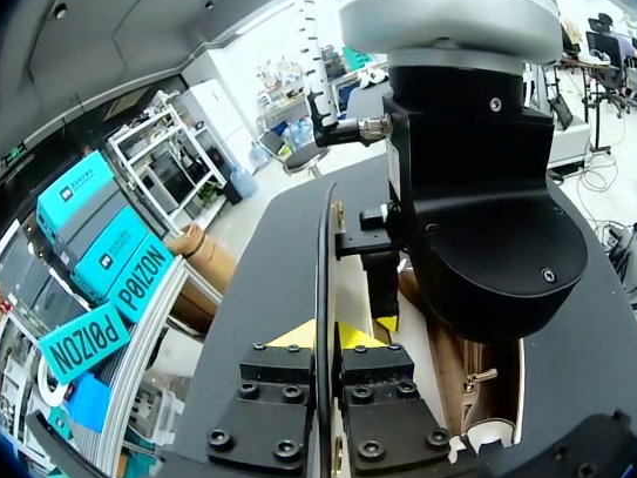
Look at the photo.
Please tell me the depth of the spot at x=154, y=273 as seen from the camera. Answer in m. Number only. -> 0.81
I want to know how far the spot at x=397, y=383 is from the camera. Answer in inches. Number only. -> 3
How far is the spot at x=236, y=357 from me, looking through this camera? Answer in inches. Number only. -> 14
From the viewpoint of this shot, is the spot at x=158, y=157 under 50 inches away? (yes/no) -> No
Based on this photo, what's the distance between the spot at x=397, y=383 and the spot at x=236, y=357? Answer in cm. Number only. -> 37
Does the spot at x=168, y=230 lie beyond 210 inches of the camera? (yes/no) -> No
